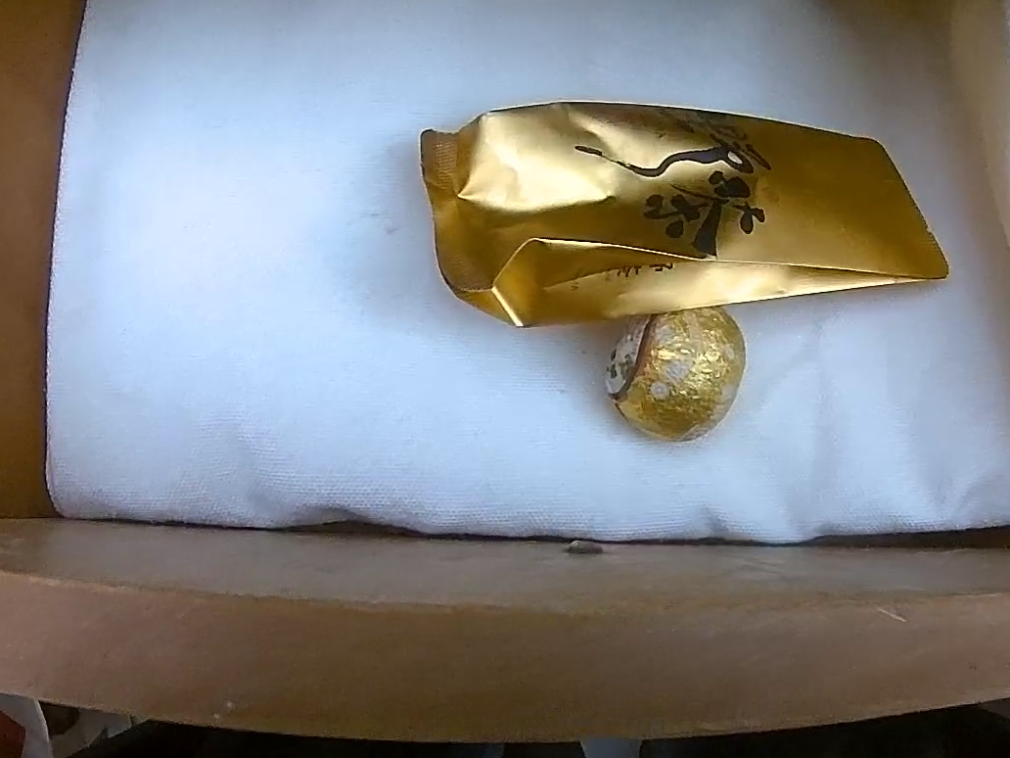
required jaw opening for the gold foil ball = 35mm
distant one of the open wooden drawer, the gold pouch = the gold pouch
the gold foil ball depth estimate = 172mm
